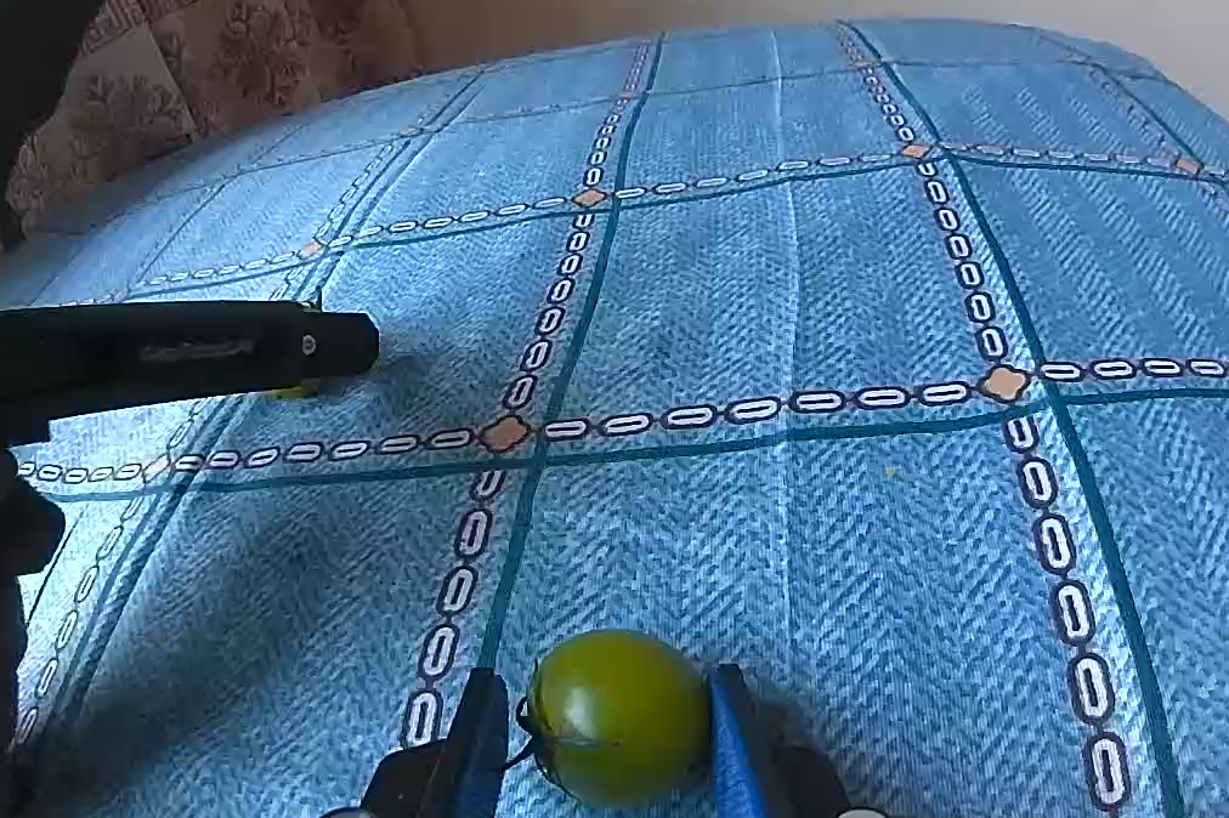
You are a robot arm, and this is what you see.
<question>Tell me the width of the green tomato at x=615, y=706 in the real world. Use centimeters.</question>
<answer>2.8</answer>
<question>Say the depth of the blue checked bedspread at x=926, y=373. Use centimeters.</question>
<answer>17.3</answer>
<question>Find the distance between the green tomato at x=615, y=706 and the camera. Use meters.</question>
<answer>0.106</answer>
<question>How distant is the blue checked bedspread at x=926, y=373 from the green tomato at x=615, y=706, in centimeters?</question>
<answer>12.0</answer>
